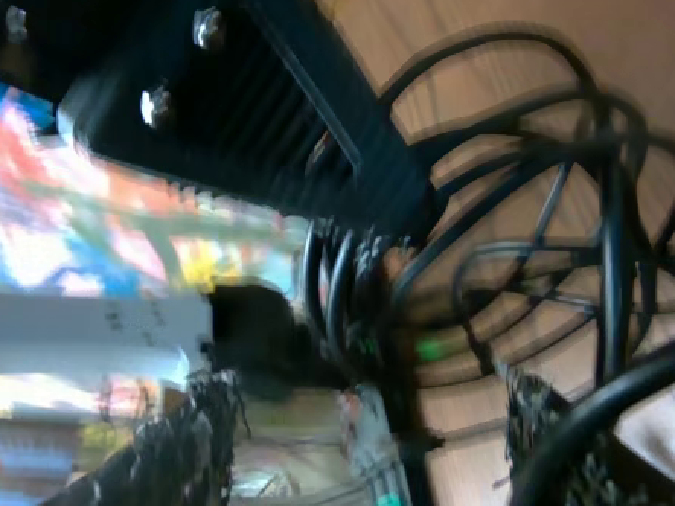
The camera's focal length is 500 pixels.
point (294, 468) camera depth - 0.431 metres
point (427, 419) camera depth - 0.397 metres
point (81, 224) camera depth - 1.045 metres
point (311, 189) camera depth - 0.109 metres
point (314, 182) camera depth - 0.108 metres
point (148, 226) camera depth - 1.089 metres
